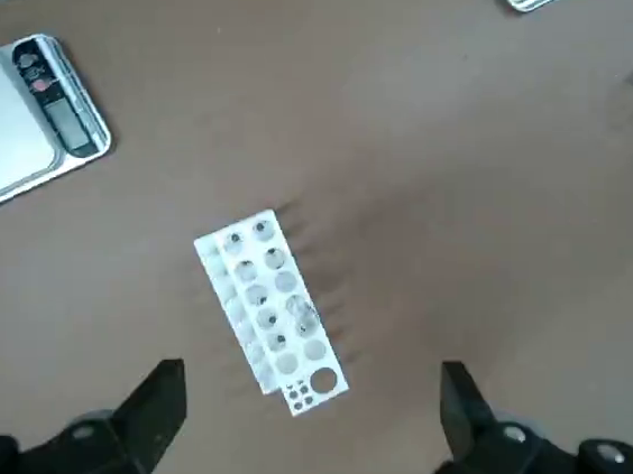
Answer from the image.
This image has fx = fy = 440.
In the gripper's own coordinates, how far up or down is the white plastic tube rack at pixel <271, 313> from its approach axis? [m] down 0.082
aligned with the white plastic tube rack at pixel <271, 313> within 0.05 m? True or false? false
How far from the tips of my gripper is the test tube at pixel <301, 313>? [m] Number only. 0.326
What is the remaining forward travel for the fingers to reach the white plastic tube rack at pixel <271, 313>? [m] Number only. 0.304
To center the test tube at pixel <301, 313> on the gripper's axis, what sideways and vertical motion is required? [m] left 0.038 and down 0.084
